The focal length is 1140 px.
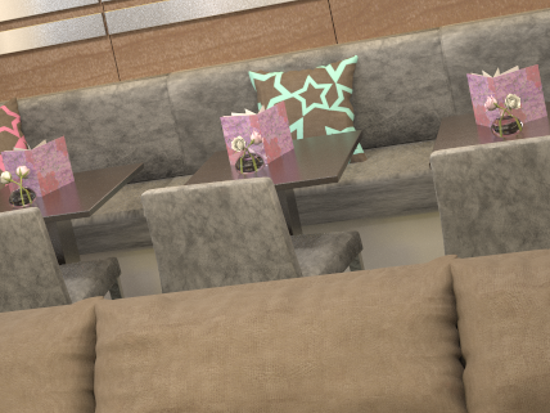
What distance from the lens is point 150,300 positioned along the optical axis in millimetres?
2539

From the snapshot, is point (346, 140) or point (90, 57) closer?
point (346, 140)

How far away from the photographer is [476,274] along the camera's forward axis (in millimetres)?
2325

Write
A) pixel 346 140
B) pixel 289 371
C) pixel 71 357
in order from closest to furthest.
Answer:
pixel 289 371, pixel 71 357, pixel 346 140

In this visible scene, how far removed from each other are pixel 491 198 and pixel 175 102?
70.4 inches

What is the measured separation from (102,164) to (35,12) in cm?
68

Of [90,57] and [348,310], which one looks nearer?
[348,310]

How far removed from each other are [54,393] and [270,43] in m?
2.18

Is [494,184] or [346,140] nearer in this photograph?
[494,184]

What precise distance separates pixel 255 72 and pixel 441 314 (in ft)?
6.79

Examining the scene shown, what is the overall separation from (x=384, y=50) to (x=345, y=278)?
174cm

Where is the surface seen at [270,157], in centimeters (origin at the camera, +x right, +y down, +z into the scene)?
(-1, -15, 354)

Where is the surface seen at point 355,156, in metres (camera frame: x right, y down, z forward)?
(0.29, -0.18, 4.08)

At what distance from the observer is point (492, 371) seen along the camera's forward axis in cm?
224

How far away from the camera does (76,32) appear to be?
4.51m

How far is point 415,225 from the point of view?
3.99 m

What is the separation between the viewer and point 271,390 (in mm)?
2334

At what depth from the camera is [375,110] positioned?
418cm

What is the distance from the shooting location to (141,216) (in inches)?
161

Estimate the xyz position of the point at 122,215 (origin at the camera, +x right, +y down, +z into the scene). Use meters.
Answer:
(-0.54, 0.03, 4.11)

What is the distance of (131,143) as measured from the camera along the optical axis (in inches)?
174

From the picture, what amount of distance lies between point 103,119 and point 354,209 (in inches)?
44.3

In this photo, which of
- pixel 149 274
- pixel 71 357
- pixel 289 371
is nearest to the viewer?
pixel 289 371
